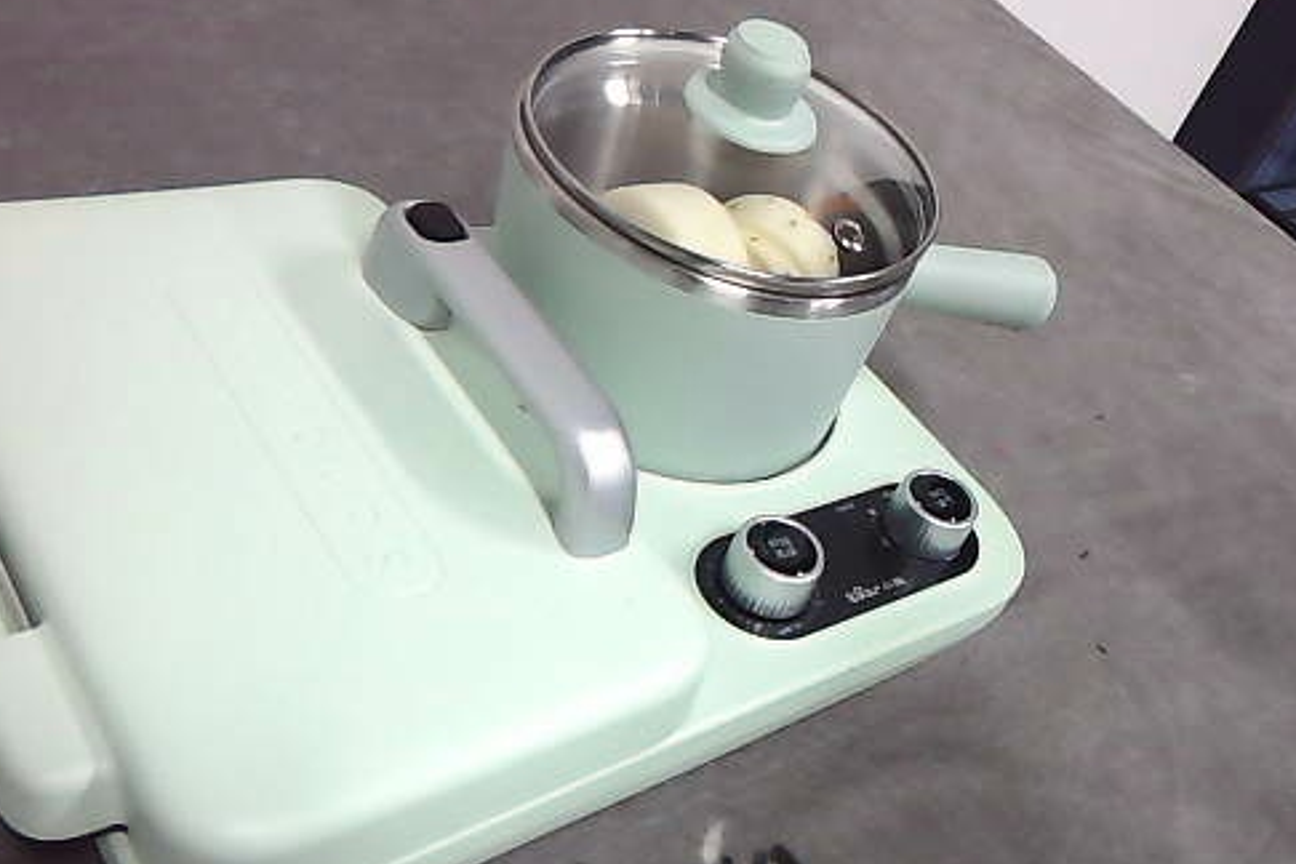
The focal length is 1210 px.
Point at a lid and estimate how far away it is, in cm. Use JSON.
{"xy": [729, 118], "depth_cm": 41.6}
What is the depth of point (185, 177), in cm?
56.3
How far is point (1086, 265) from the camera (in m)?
0.819
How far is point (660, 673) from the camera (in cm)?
34.9
